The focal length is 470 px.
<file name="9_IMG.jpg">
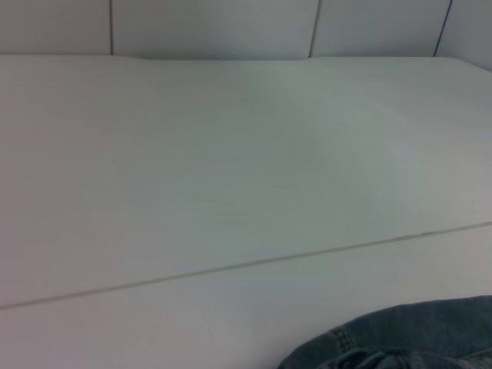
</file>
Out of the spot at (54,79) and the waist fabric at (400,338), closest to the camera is the waist fabric at (400,338).
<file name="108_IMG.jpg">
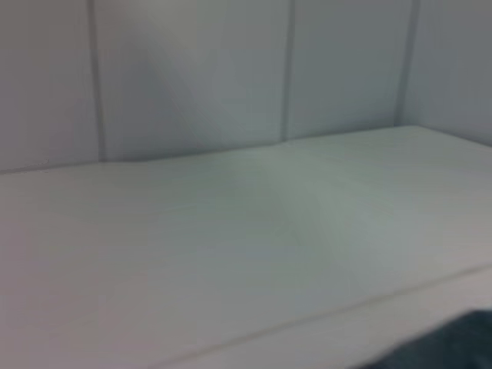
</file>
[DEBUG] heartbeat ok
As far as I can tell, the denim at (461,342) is 408mm from the camera.
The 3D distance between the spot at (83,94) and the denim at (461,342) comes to 704mm.
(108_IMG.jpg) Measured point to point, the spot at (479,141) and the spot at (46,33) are 929mm apart.
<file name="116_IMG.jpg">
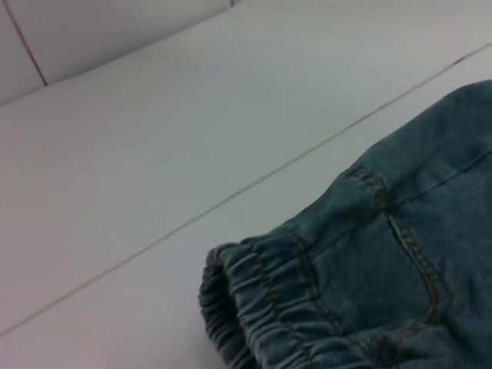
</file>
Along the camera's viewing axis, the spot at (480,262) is 258mm out.
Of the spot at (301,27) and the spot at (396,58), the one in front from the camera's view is the spot at (396,58).
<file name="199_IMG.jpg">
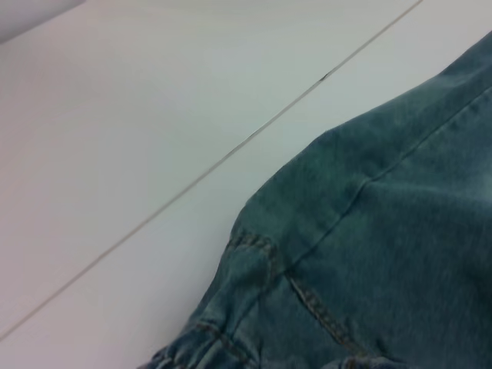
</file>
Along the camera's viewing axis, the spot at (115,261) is 362mm out.
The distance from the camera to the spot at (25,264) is 382mm.
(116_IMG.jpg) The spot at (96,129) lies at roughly 602mm from the camera.
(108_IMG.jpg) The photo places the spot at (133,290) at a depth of 498mm.
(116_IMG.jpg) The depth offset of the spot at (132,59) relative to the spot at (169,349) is 560mm.
